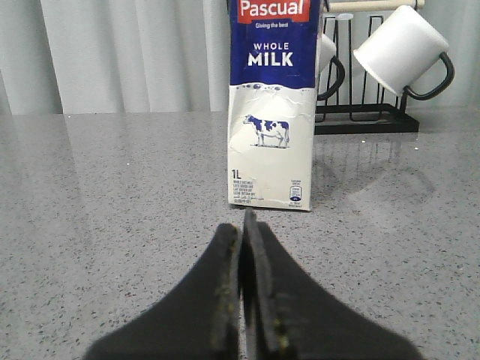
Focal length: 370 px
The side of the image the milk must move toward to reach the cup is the right.
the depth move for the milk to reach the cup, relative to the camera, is farther
